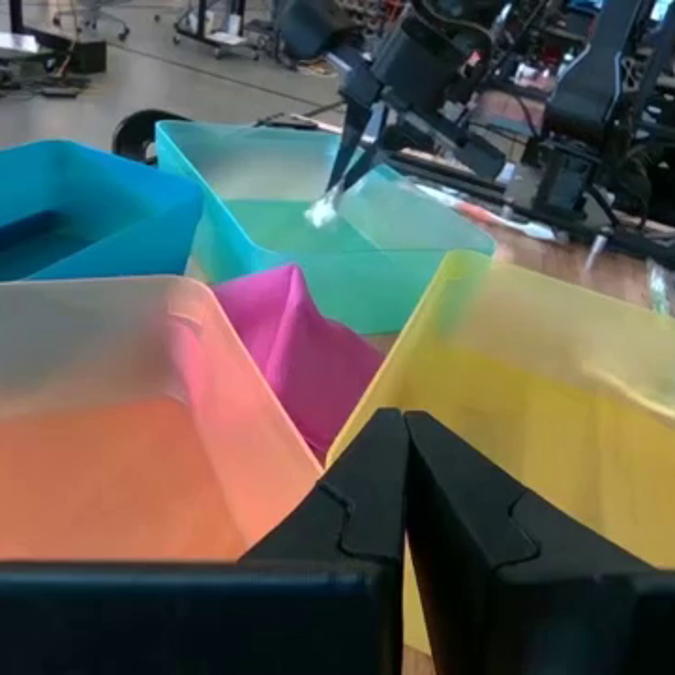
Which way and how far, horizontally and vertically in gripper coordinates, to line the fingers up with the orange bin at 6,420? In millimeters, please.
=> left by 187, down by 90
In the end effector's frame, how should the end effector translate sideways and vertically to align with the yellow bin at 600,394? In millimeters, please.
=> right by 185, down by 141
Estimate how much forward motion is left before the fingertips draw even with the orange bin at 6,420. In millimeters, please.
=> 183
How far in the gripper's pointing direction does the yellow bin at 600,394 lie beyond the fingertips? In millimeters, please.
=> 328
